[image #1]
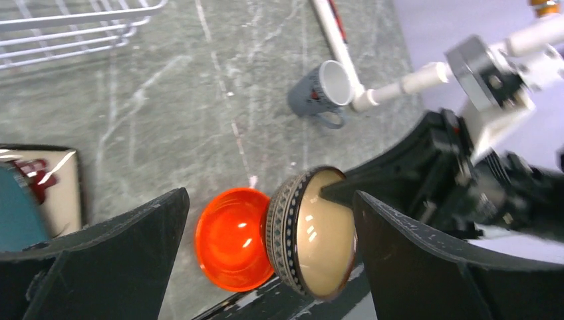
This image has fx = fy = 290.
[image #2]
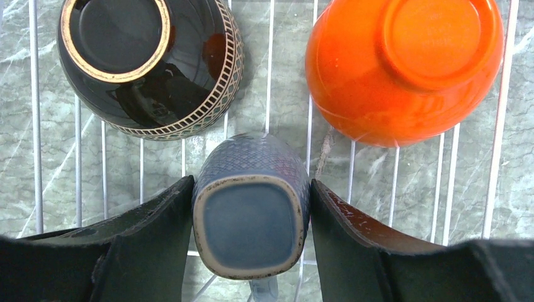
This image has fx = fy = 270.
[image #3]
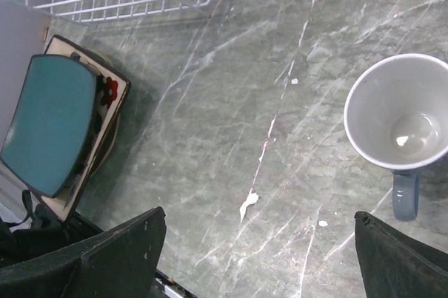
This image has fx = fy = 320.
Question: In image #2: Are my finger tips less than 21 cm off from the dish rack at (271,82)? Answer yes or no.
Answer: Yes.

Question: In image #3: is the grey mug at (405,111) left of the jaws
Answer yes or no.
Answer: No.

